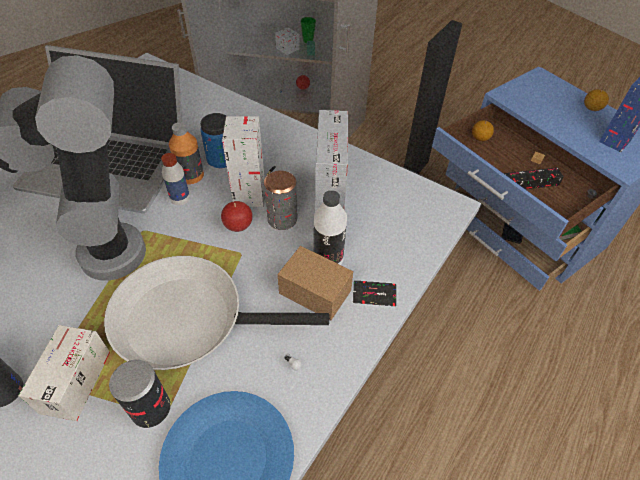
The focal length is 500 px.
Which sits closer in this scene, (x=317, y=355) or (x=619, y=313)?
(x=317, y=355)

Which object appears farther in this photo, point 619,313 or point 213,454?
point 619,313

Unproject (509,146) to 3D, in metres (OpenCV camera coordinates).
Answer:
(0.634, -0.313, 1.681)

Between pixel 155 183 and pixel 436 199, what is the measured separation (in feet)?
2.14

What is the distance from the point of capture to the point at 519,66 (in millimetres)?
2725

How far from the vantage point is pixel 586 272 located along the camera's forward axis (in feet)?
6.10

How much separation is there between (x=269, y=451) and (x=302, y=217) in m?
0.51

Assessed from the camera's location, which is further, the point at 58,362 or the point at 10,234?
the point at 10,234

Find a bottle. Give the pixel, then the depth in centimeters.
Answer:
[174,180], 107.9 centimeters

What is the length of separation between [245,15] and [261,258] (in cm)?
173.6

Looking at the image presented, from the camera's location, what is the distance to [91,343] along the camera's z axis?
837 mm

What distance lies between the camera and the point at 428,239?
108.8cm

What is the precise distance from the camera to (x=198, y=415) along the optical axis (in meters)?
0.83

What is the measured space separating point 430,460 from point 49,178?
1247 millimetres

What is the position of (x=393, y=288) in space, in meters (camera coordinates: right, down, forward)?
(0.147, 0.097, 1.005)

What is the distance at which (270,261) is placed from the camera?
1.04 meters

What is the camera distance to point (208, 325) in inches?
37.04

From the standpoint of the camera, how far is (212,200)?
1.15 m
